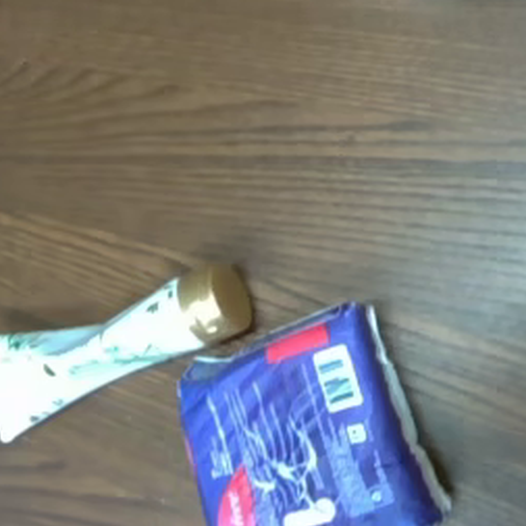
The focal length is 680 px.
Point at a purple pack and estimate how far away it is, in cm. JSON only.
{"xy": [323, 495], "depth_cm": 35.5}
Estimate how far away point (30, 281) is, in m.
0.515
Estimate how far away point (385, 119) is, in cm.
44.2
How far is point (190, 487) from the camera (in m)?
0.442
